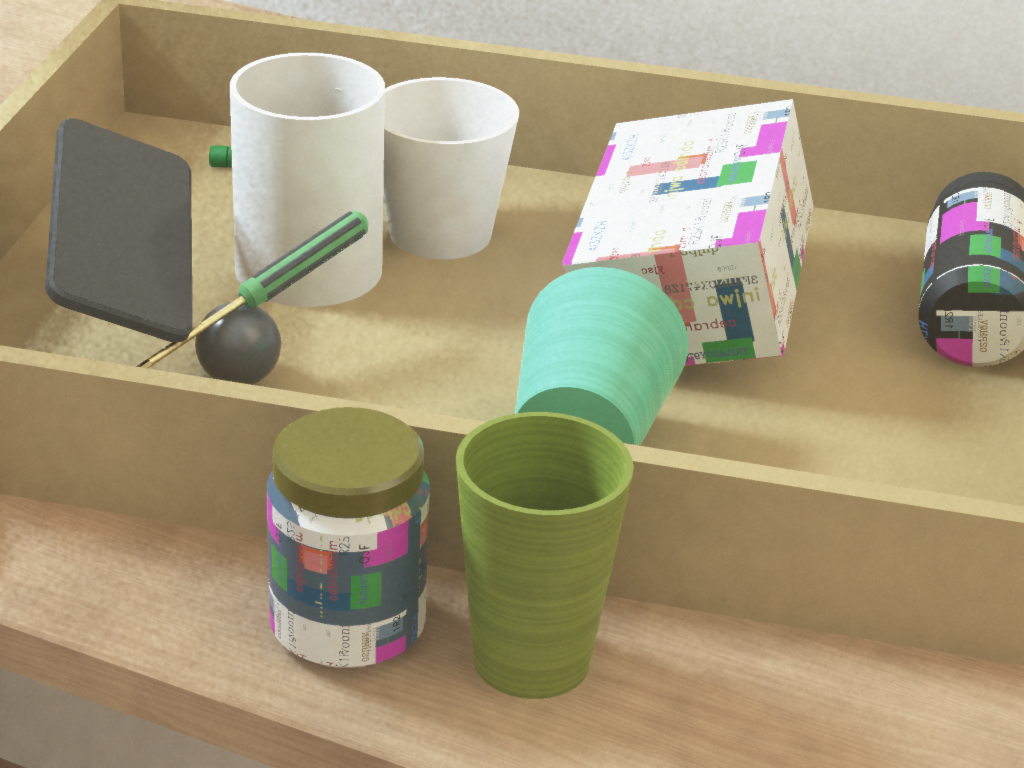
1. I'd like the distance from the camera to the mug at [307, 168].
about 110.4 centimeters
2. Roughly how far is the phone at [121, 232] from the mug at [307, 168] in the actual scene?
about 10.2 centimeters
3. how far the spot at [744, 5] from the cup at [539, 553]
about 66.1 centimeters
4. How far apart are the spot at [412, 399] and the spot at [302, 383] in real space, point to point?
about 5.7 centimeters
5. Which one is less deep in the scene, the cup at [539, 553] or the spot at [412, 399]?
the cup at [539, 553]
6. Say whether the phone at [121, 232] sits closer to the lens than the spot at [744, 5] does. (Y/N)
Y
